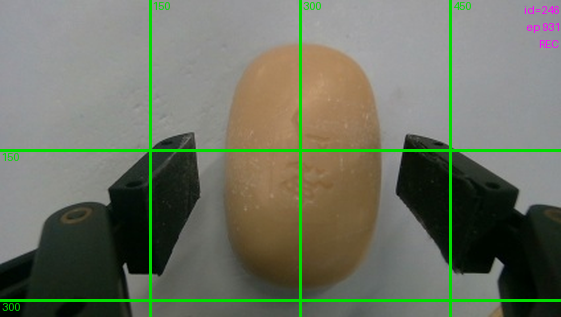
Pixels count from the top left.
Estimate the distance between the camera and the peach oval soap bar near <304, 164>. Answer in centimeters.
9.9 centimeters
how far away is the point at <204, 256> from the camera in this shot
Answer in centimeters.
11.9 centimeters
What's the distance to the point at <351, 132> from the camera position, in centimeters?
10.2 centimeters
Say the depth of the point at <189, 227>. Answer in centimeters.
12.0 centimeters
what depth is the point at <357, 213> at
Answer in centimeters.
10.2 centimeters
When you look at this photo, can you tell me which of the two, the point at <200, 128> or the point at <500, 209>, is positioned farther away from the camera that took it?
the point at <200, 128>
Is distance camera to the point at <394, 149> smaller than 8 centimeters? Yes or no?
no
